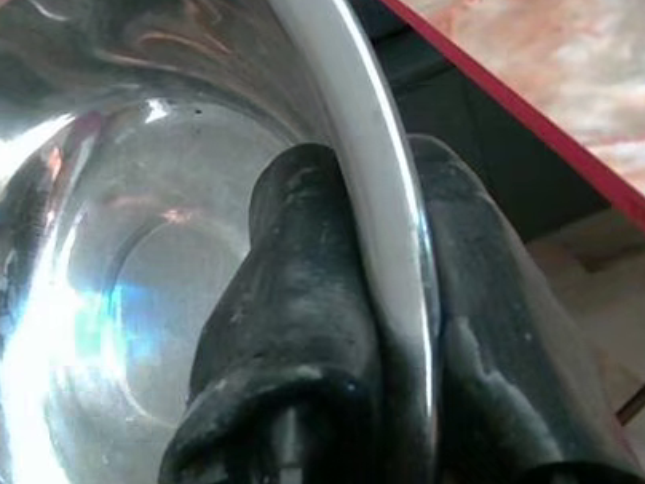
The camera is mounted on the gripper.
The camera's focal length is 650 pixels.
Is pixel [217, 150] further back in the scene than pixel [629, 53]? Return a boolean.
False
Give me the depth of pixel [628, 189]. (in centimetres) Answer in a sentence.
I'd say 24.0 centimeters.
How far apart, point to point, are pixel [628, 189] and pixel [55, 333] in centimetres? Tell me briefly.
20.3 centimeters or so.
How far is pixel [79, 203] from where the picture was taken in centimetres? Tell me briefly.
Approximately 14.3 centimeters.
